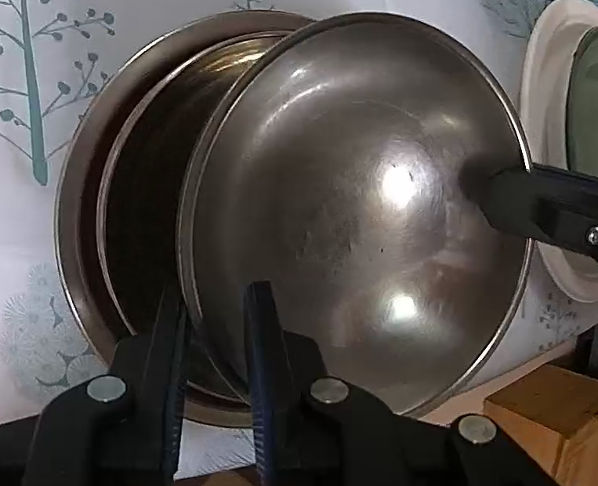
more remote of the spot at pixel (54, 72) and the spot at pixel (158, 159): spot at pixel (54, 72)
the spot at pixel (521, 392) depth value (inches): 52.5
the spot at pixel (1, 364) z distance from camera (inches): 6.8
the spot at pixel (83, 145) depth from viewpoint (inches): 5.3
